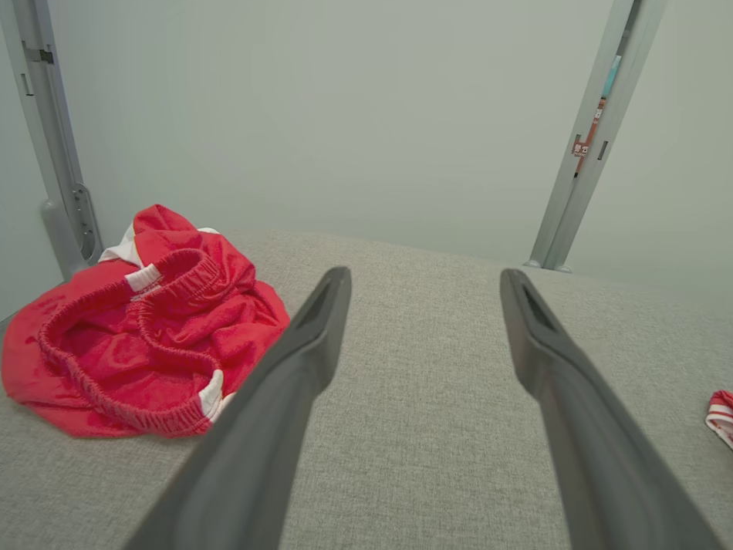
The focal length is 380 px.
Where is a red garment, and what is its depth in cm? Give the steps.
Location: (133, 348)
Edge pixels: (66, 431), (218, 233)
Span in the image = √((218 - 66)² + (431 - 233)²) = 250 px
True span ≈ 15.8 cm
Depth = focal length · true span / span in the image = 380 · 15.8 / 250 = 24.0 cm
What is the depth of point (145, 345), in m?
0.252
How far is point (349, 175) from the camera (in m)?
0.739
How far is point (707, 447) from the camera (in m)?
0.253
